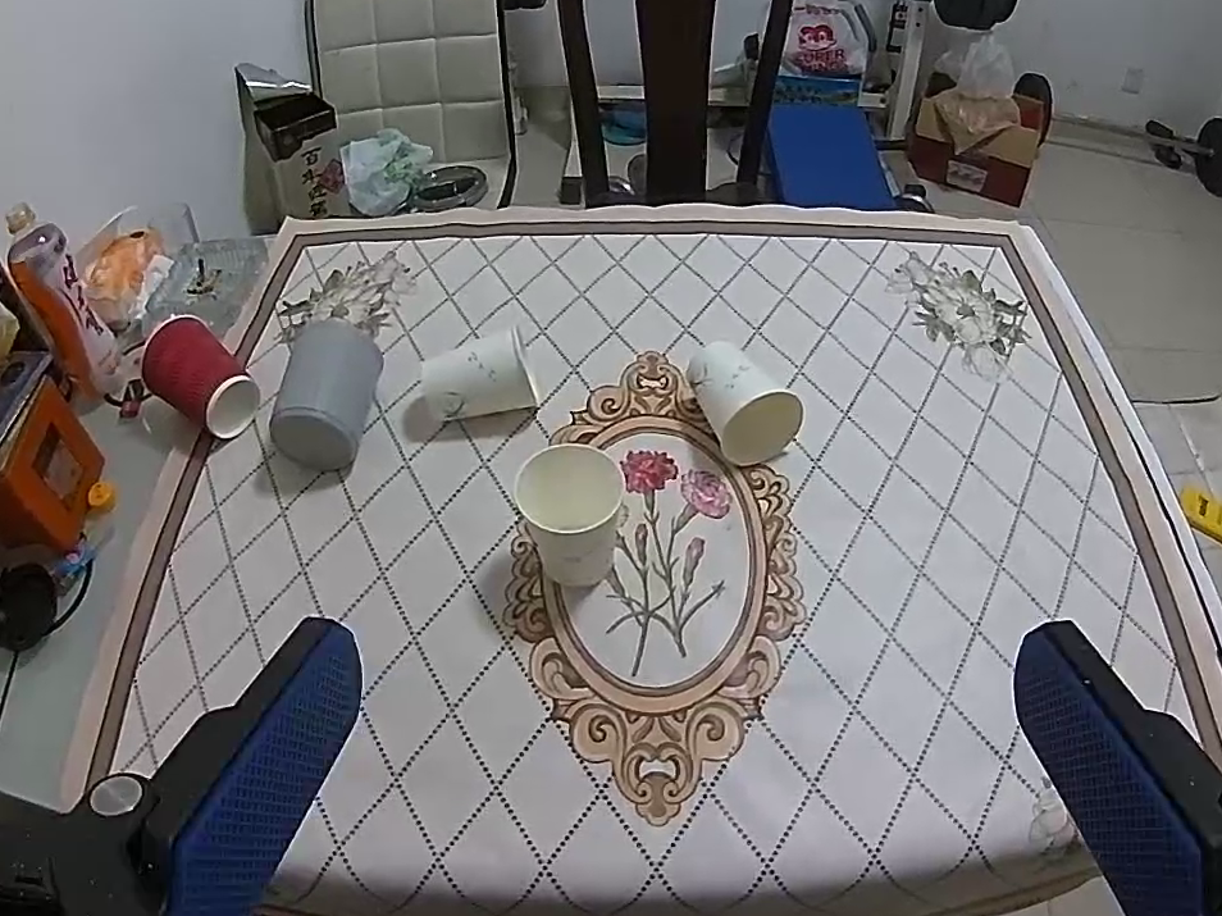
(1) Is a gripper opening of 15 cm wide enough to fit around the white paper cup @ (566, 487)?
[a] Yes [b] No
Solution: a
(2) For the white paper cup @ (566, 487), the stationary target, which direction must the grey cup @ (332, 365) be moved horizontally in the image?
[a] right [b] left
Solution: a
